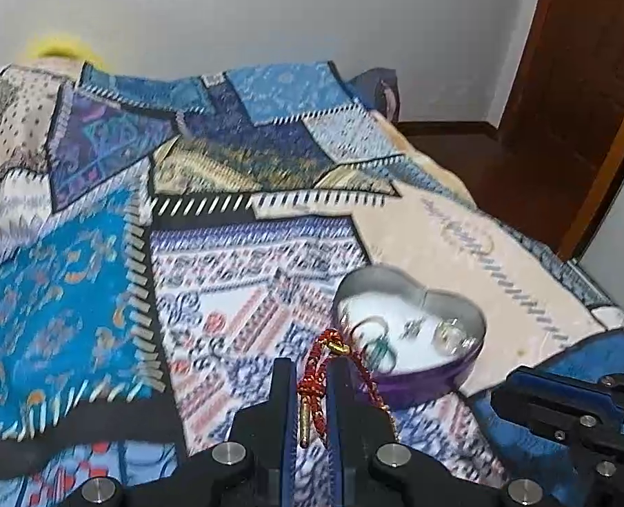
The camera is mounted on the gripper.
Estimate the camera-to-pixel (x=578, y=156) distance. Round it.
roughly 1.64 meters
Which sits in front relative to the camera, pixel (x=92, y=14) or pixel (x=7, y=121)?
pixel (x=7, y=121)
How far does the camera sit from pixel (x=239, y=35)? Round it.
roughly 1.31 meters
